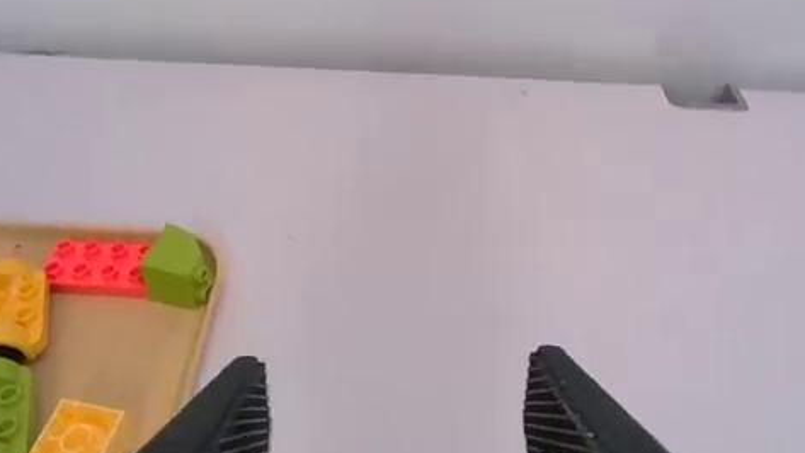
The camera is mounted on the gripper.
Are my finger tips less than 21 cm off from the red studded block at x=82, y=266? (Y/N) N
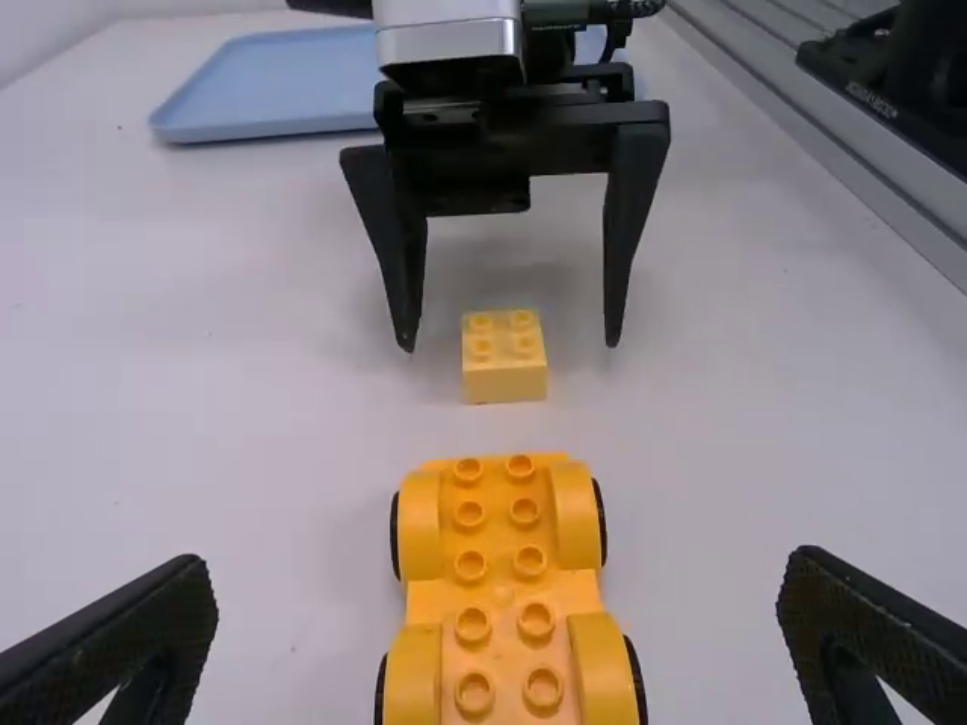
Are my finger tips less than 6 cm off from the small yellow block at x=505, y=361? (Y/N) N
